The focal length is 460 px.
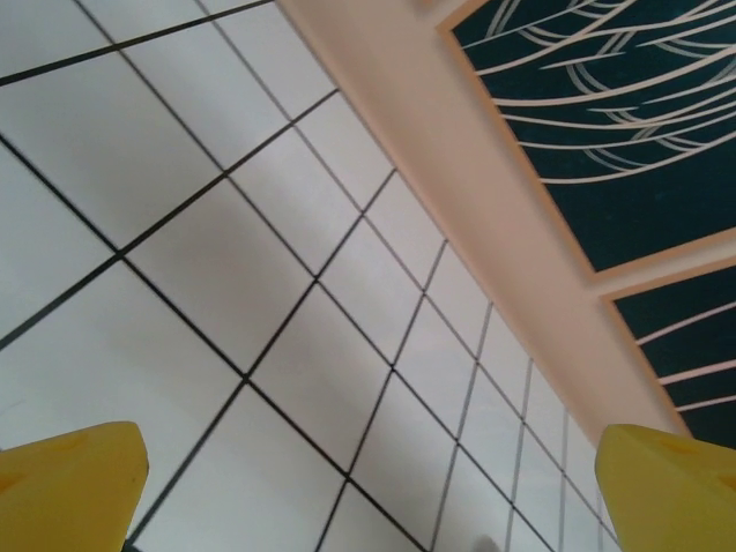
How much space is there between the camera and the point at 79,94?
0.257 meters

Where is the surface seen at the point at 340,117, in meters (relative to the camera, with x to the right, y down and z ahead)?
(-0.027, -0.156, 0.448)

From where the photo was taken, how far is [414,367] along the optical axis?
0.400 m

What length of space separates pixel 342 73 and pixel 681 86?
0.313 meters

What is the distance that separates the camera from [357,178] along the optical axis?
43.5 cm

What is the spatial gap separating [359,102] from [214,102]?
19.4 cm

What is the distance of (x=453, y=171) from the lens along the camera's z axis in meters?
0.511

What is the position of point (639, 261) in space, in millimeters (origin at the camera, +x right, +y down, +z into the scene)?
(297, -16, 498)

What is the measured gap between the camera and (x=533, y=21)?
0.404m

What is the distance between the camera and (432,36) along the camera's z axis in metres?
0.438

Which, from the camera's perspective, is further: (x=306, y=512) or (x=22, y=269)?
(x=306, y=512)

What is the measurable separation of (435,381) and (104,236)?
292 mm

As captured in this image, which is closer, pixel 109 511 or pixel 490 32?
pixel 109 511

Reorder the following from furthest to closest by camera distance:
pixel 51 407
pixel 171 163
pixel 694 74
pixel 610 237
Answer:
pixel 610 237, pixel 694 74, pixel 171 163, pixel 51 407

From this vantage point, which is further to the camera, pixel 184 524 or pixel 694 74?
pixel 694 74

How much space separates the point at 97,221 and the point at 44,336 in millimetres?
67

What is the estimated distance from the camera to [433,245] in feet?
1.638

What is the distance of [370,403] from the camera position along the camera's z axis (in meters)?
0.345

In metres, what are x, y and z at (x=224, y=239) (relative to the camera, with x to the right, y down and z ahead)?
(-0.094, -0.024, 0.298)

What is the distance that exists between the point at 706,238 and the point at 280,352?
43.9 cm

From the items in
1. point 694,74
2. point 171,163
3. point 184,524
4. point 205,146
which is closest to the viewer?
point 184,524

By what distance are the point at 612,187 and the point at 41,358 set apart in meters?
0.489

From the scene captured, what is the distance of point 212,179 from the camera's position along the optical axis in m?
0.307
